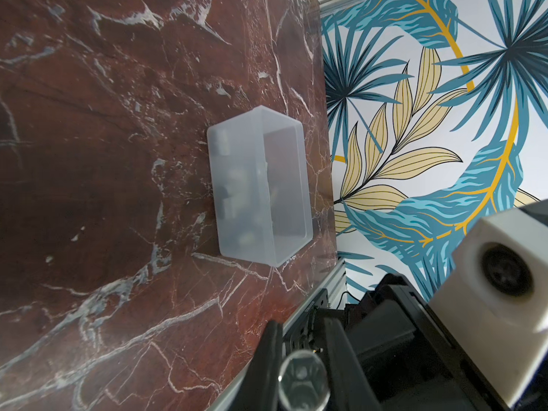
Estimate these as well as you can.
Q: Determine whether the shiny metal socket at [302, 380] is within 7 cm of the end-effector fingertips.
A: Yes
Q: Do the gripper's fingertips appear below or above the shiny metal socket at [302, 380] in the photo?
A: Above
